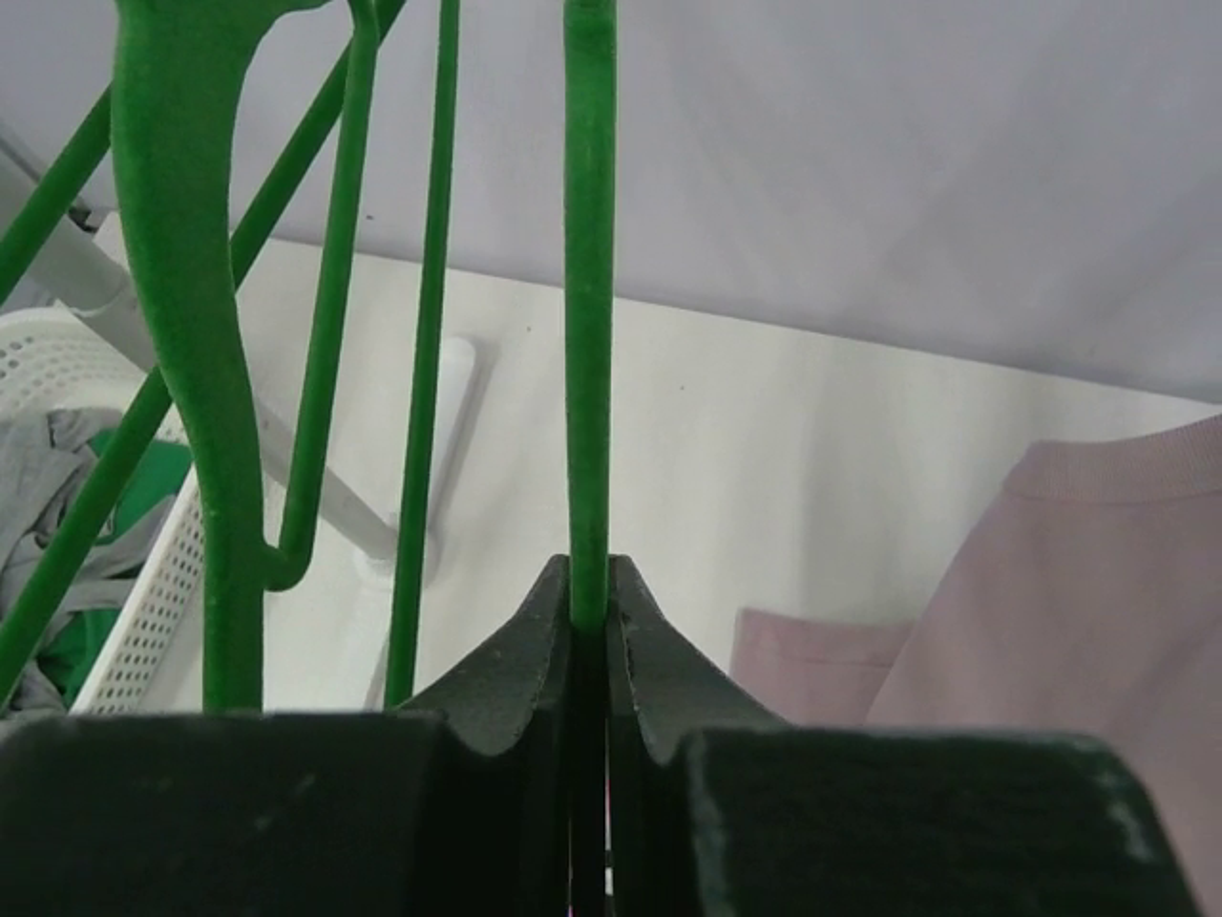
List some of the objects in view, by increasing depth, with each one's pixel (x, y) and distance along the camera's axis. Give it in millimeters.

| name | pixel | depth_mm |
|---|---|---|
| pink cloth | [1087, 598] | 300 |
| gray cloth | [46, 461] | 554 |
| green cloth | [161, 472] | 569 |
| white laundry basket | [50, 360] | 583 |

